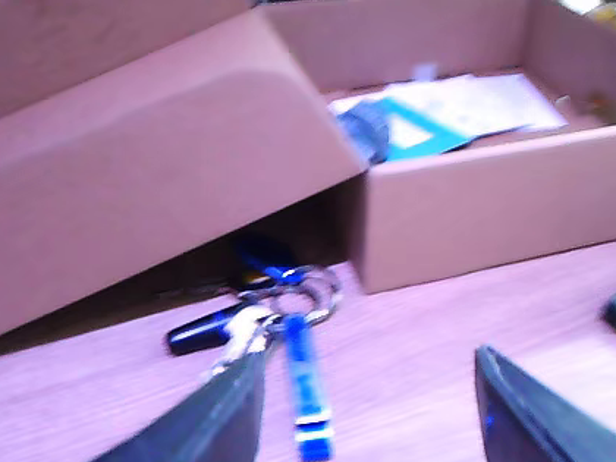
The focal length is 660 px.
[INFO] camera proximity the blue-and-white fob at (305, 380) vs point (473, 226): blue-and-white fob at (305, 380)
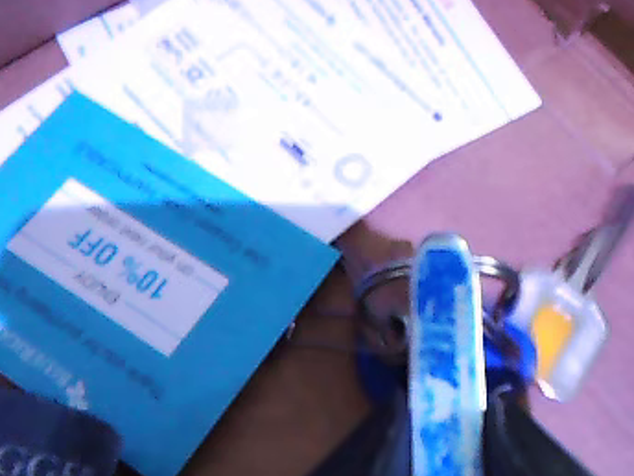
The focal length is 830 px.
[INFO] camera proximity the blue card at (109, 285) vs the keys at (450, 338): keys
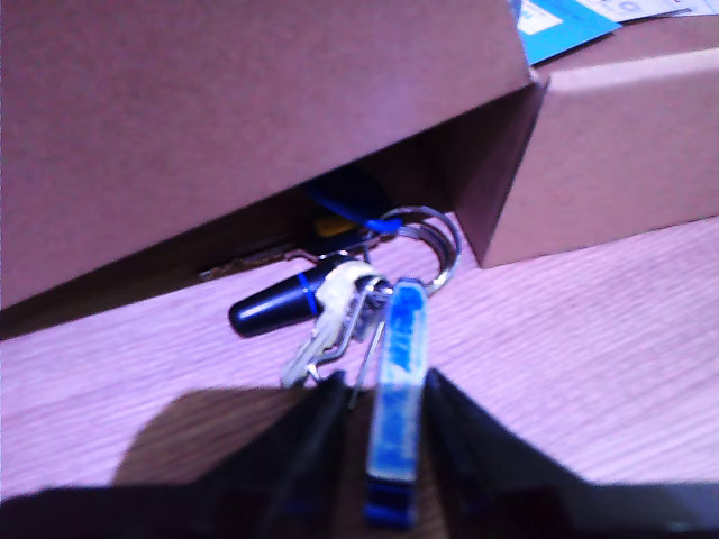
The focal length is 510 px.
[INFO] camera proximity the keys at (375, 327) vs point (170, 80): point (170, 80)
